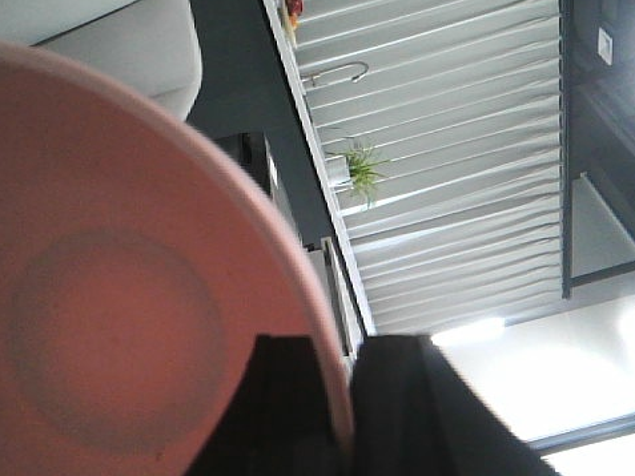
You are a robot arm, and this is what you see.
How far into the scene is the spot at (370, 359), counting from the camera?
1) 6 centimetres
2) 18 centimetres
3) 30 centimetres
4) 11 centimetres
4)
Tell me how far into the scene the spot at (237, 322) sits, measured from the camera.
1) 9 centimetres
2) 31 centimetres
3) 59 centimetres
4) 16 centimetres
4)
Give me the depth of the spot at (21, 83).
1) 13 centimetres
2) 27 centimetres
1)
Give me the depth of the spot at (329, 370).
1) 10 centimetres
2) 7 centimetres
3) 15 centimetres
1)
